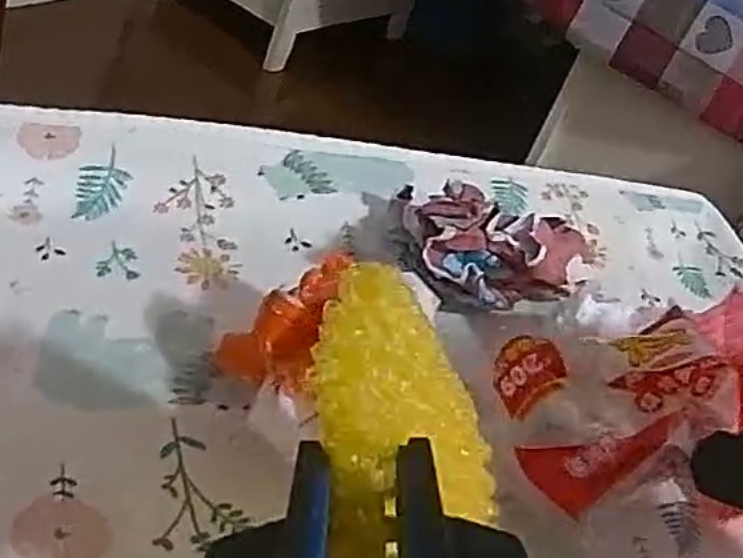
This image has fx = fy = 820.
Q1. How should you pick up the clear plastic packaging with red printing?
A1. I should pinch a raised fold of it gently and lift slowly, since thin plastic can slip or tear.

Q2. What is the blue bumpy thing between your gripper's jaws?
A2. The bumpy thing between my jaws is yellow, not blue, and it looks like a textured sponge or a corn cob.

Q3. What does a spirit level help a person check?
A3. It helps check whether a surface is truly horizontal or vertical.

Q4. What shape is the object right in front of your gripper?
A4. It is long and rounded, narrowing toward its far end.

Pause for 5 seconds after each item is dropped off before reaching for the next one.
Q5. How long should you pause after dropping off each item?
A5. I should pause for 5 seconds after each drop-off.

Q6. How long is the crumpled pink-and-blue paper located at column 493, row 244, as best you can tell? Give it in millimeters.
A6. close to 67 mm

